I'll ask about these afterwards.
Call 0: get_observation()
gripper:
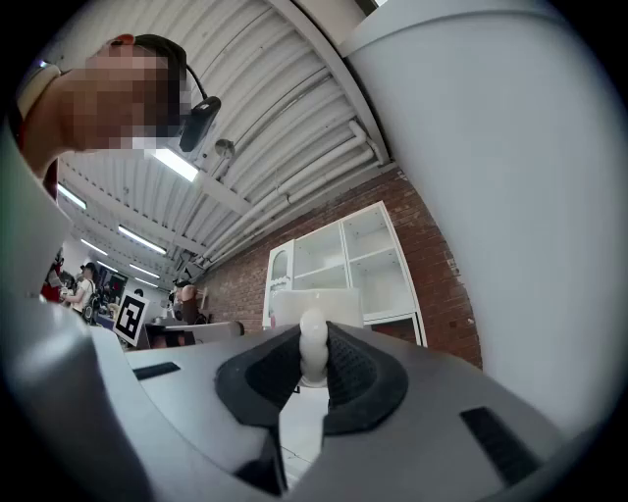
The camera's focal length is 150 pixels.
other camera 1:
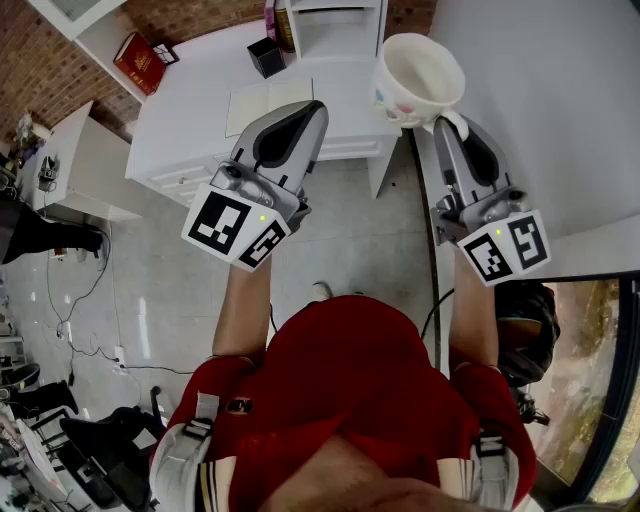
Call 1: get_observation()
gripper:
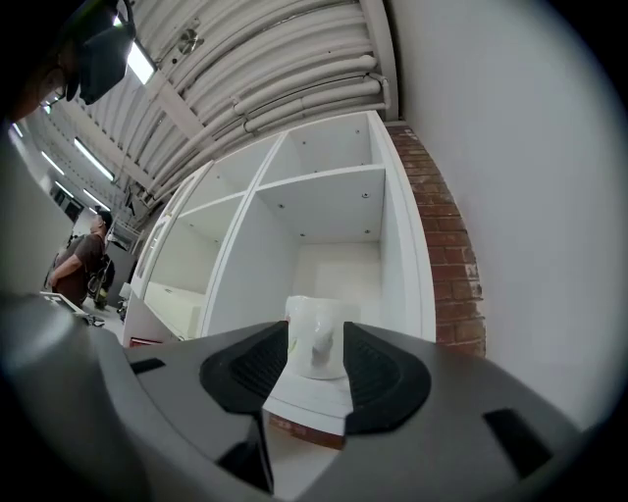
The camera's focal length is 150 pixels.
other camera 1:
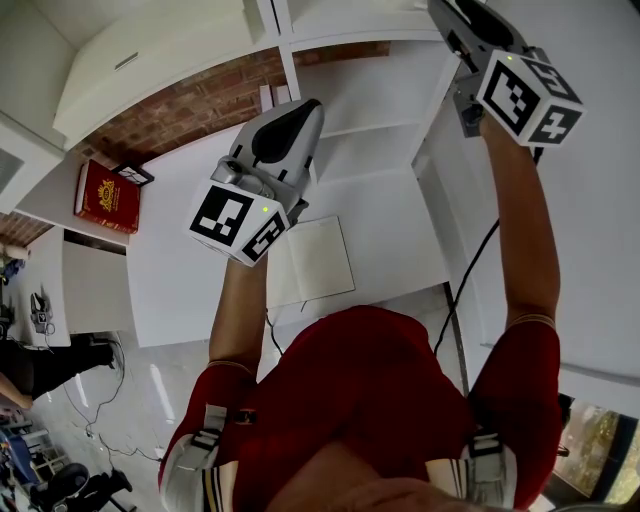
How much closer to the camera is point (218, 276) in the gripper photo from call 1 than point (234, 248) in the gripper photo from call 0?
2206mm.
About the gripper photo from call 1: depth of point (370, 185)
247mm.
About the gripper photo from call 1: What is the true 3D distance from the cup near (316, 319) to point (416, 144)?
1047mm.
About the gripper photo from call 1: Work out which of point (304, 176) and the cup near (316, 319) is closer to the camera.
The cup near (316, 319).
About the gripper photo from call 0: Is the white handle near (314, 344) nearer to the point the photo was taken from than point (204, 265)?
Yes.
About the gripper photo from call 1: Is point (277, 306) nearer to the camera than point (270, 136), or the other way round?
Point (277, 306).
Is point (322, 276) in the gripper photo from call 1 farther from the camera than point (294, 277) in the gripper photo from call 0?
No.
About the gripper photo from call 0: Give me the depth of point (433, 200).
792mm.
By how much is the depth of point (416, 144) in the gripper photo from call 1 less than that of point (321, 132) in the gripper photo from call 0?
665mm.
